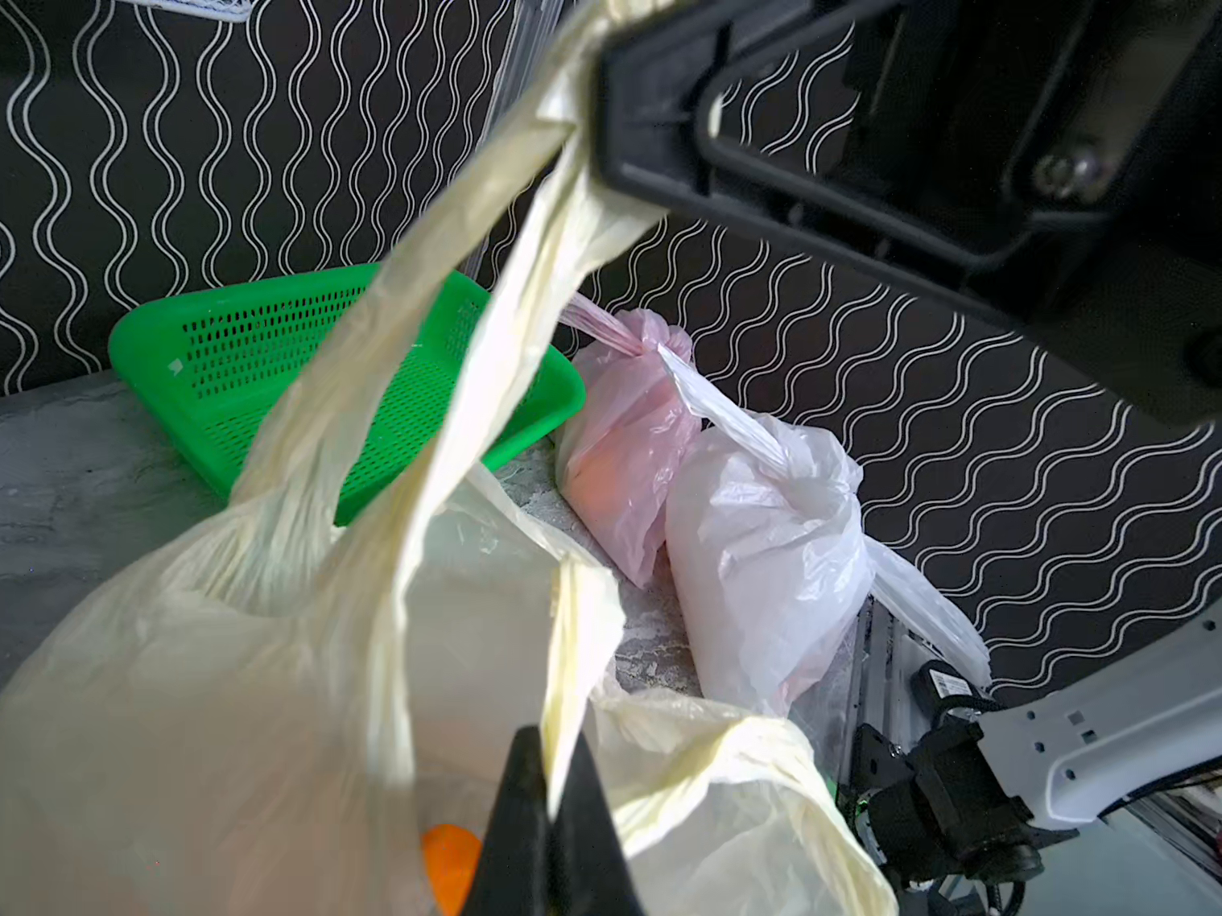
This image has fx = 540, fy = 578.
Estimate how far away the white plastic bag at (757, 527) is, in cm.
44.8
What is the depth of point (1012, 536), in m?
0.605
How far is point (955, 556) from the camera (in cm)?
64.3
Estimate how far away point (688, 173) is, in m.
0.073
